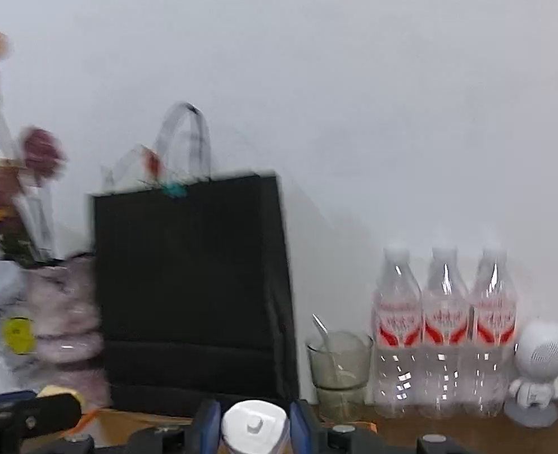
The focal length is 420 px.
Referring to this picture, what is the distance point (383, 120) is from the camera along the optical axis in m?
0.513

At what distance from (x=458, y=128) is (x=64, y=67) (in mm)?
607

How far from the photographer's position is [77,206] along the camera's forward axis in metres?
0.626

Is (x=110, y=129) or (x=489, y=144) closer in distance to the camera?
(x=489, y=144)

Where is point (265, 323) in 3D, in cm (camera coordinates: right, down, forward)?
(-1.5, 10.5, 44.9)

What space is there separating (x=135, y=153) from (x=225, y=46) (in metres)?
0.203

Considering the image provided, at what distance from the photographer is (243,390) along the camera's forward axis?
1.533 feet

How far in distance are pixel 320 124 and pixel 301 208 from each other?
0.114 m

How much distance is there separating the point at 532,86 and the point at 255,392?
1.750 feet

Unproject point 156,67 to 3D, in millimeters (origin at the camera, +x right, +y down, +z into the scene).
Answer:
(-174, -244, 573)

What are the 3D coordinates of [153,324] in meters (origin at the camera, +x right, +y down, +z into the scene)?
(-0.157, 0.119, 0.498)

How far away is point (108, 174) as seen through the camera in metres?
0.606

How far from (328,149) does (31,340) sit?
56.1cm

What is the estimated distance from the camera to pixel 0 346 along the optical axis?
1.978 feet

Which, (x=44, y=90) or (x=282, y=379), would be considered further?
(x=44, y=90)

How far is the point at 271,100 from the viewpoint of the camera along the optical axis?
1.779ft

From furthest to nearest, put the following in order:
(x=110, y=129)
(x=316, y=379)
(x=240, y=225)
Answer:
(x=110, y=129) > (x=316, y=379) > (x=240, y=225)

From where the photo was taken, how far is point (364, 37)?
0.506m

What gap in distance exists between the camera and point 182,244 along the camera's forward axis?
485 millimetres

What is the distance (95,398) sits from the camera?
0.549m

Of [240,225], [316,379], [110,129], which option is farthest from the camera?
[110,129]

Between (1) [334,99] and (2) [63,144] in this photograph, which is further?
(2) [63,144]

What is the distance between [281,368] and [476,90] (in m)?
0.428
